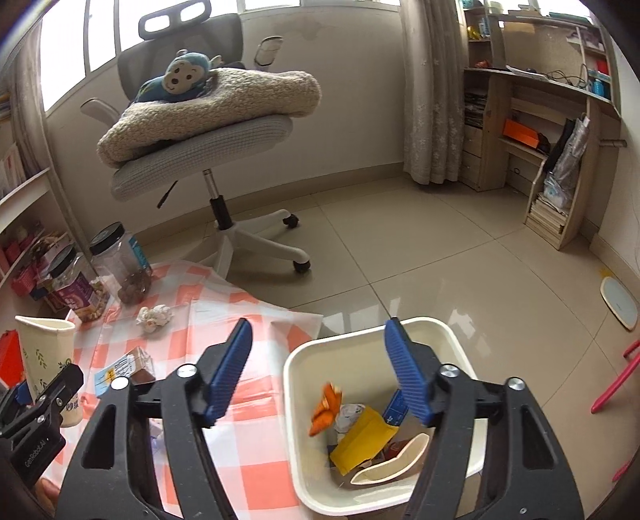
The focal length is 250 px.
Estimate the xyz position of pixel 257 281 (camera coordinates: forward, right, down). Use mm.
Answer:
(816, -211, 69)

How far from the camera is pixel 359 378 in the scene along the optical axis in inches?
13.72

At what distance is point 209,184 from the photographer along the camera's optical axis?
0.702 m

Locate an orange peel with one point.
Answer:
(326, 408)

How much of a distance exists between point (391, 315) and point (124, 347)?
2.087 ft

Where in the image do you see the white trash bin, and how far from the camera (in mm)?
(296, 404), 257 mm

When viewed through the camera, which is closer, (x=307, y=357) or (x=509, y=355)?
(x=307, y=357)

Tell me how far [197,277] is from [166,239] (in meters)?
0.936

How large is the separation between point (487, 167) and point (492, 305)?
0.915m

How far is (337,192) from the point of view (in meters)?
1.292

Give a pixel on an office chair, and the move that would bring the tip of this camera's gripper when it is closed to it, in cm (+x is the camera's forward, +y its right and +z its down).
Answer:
(208, 148), offset (29.8, -22.7, -26.5)

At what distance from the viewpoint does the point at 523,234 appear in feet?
2.703

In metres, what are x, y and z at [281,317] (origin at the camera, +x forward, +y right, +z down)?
(0.385, -0.061, 0.089)

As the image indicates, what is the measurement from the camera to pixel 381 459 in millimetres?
322

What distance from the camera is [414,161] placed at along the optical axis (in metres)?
1.138

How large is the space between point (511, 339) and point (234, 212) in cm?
133.5

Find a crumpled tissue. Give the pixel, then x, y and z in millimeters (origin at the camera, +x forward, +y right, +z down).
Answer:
(155, 317), at (340, -276, 94)

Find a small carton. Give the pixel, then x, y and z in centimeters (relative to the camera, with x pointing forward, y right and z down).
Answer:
(126,366), at (25.7, -28.7, 15.6)

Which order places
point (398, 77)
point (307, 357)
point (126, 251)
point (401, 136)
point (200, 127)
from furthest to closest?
point (401, 136) > point (398, 77) > point (200, 127) > point (126, 251) > point (307, 357)

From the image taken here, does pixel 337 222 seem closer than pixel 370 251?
No

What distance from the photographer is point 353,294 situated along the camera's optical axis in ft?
2.375

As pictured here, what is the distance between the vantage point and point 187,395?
0.061 meters
